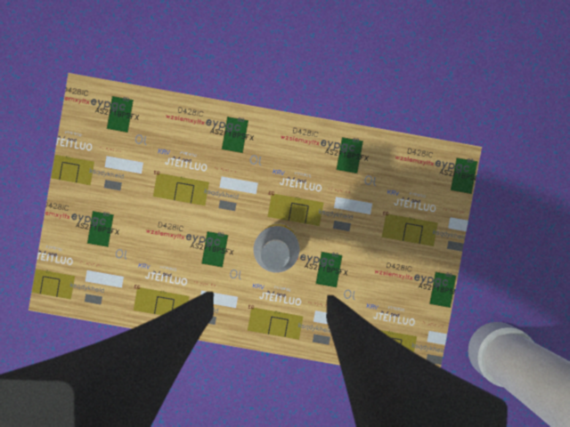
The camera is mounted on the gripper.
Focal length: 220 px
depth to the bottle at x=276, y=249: 22.9 centimeters.
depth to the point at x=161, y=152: 34.2 centimeters.
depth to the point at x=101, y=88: 34.1 centimeters.
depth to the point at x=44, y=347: 34.5 centimeters.
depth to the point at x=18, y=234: 34.3 centimeters.
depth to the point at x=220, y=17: 34.0 centimeters.
